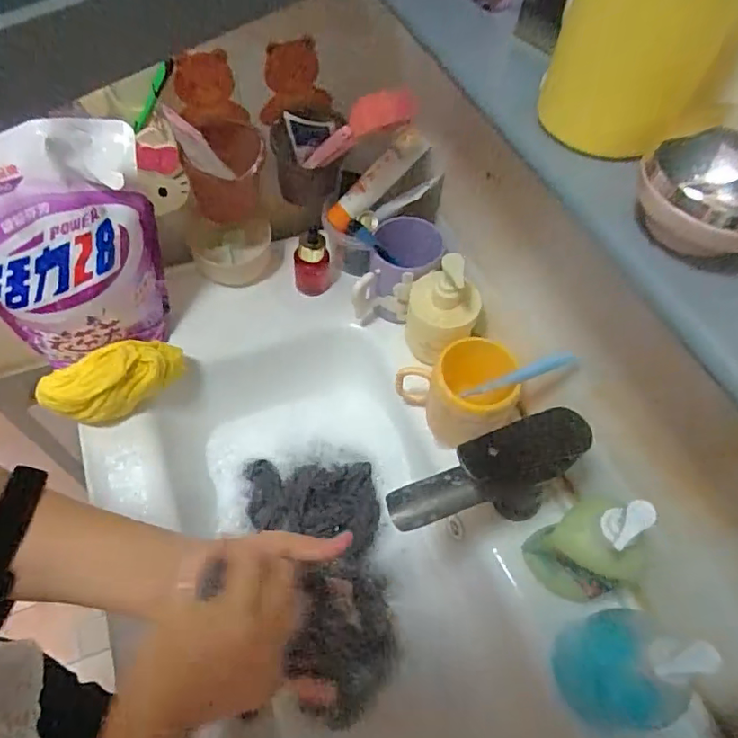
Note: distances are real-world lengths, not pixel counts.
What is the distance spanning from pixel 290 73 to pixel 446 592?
613 mm

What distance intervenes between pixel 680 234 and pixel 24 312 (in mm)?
562

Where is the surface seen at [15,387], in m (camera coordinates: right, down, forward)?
(-0.546, 0.030, 0.797)

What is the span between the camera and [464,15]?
1.389ft

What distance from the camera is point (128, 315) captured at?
23.15 inches

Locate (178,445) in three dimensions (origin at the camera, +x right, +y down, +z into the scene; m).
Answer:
(-0.230, 0.093, 0.627)

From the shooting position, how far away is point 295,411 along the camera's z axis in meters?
0.71

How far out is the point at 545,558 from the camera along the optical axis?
513mm

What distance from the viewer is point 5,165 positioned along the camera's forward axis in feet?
1.54

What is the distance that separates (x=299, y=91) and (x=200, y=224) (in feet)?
0.69

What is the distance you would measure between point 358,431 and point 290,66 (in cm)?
44.3

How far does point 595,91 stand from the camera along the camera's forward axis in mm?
344

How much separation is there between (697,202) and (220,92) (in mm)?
541

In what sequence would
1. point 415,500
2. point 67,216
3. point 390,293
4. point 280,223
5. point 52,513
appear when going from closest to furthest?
point 52,513
point 415,500
point 67,216
point 390,293
point 280,223

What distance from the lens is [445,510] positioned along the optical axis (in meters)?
0.43

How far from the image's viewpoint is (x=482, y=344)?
0.56 metres

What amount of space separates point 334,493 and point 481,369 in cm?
23.4

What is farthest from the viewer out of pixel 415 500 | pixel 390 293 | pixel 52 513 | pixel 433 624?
pixel 390 293

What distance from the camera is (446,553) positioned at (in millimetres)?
587

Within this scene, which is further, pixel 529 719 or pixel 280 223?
pixel 280 223

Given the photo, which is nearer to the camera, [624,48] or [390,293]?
[624,48]

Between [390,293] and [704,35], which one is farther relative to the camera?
[390,293]

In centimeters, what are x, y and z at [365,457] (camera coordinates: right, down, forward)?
(-0.6, 11.5, 68.7)
